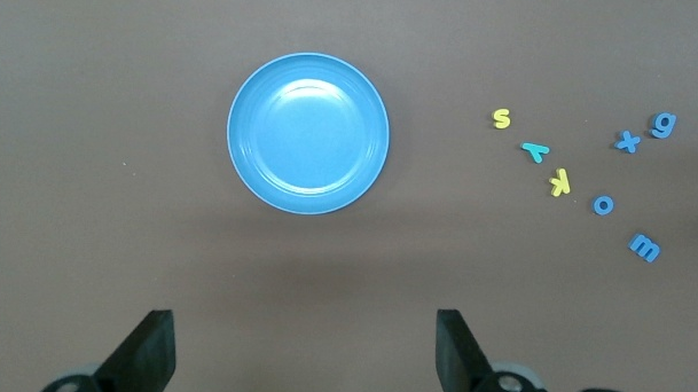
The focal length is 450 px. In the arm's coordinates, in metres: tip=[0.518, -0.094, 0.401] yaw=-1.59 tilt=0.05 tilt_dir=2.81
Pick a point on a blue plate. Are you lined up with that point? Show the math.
Blue plate: at (307, 133)
Where the gripper would land: (331, 159)
Gap right in the image ≈ -0.030 m
Gap up in the image ≈ 0.033 m
Image right, in the arm's axes = (cos(yaw), sin(yaw)) = (cos(-1.59), sin(-1.59)) = (-0.019, -1.000)
Image up, in the arm's axes = (-sin(yaw), cos(yaw)) = (1.000, -0.019)
Move = gap right × image right + gap up × image up = -0.030 × (-0.019, -1.000) + 0.033 × (1.000, -0.019) = (0.034, 0.029) m
Target = tip + move = (0.518, -0.094) + (0.034, 0.029) = (0.552, -0.065) m
Length of the move = √(0.034² + 0.029²) = 0.045 m
Lined up (within 0.02 m)? 0.045 ≥ 0.02, so no
